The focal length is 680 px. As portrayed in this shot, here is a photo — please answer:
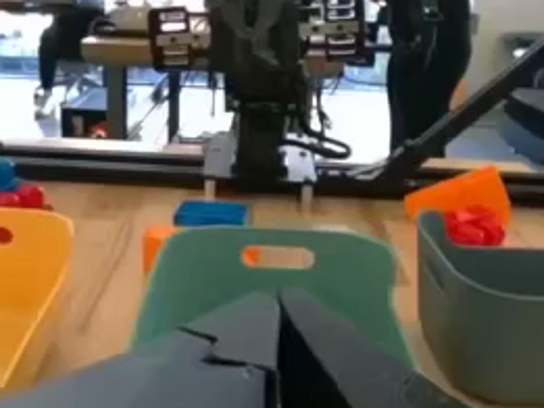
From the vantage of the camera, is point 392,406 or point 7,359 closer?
point 392,406

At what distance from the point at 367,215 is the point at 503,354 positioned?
0.33 m

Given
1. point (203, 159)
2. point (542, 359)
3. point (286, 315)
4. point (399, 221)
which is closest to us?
point (286, 315)

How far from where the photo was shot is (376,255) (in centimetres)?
44.3

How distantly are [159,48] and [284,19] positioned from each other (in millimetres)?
114

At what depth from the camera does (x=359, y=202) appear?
2.484 feet

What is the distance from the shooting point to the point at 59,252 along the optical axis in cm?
44.0

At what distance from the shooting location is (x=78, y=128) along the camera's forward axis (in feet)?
8.92

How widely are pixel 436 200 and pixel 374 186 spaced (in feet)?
0.30

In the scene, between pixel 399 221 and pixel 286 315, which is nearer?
pixel 286 315

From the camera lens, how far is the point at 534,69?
74.1 cm

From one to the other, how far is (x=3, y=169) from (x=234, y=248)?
29.2 centimetres

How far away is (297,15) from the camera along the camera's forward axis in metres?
0.57

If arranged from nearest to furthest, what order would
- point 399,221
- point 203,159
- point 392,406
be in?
point 392,406 → point 399,221 → point 203,159

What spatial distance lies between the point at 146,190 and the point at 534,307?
1.538 feet

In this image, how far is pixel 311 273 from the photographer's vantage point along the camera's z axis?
0.45 meters

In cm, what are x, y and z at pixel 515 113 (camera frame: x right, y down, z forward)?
(97.5, -36.7, 281.6)

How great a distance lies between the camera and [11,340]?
433 mm

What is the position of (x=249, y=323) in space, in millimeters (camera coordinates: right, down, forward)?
(-3, 16, 90)

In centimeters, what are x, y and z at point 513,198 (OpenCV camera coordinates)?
(27.3, -0.6, 79.8)

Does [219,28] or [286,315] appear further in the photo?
[219,28]

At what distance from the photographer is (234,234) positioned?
17.61 inches

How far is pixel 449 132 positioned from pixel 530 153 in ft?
6.81
